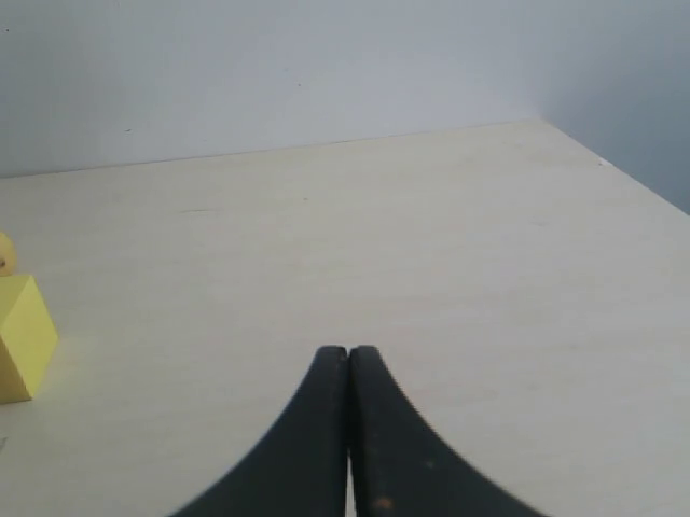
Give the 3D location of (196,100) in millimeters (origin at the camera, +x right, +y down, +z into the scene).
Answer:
(-173, -161, 628)

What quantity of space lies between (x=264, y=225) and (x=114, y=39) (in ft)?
0.909

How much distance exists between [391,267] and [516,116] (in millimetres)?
373

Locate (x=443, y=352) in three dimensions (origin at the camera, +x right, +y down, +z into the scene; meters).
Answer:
(0.067, 0.078, 0.357)

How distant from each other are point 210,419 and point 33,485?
9.4 centimetres

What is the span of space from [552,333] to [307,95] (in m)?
0.409

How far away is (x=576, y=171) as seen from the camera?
0.579 meters

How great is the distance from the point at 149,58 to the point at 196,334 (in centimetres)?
36.4

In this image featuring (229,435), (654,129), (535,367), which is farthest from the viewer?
(654,129)

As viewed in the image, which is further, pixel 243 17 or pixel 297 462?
pixel 243 17

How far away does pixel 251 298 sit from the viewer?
41.4cm

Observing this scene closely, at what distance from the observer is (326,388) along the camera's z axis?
0.310ft

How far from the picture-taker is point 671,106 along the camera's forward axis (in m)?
0.714

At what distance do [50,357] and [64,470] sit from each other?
0.099 m

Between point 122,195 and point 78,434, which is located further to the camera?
point 122,195

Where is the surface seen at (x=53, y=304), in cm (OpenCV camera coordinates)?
(-22.7, 5.3, 41.9)

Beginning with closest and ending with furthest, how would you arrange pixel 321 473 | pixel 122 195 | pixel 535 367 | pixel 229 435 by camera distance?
pixel 321 473, pixel 229 435, pixel 535 367, pixel 122 195

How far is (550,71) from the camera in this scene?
26.61 inches

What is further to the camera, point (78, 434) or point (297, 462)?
point (78, 434)

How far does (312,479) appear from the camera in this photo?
0.222 ft

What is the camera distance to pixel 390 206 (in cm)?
53.4

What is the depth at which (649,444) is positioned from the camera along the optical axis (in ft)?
0.962

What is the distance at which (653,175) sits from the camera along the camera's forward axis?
76.1 centimetres
